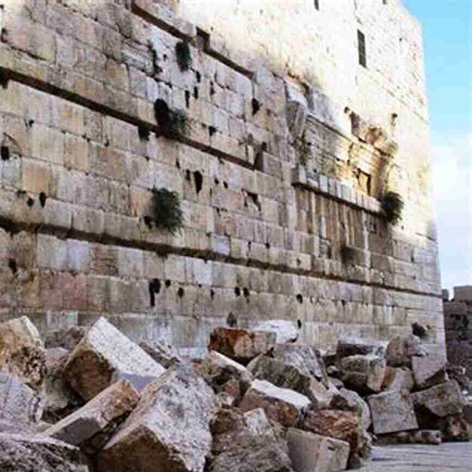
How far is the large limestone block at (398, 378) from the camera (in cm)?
817.2
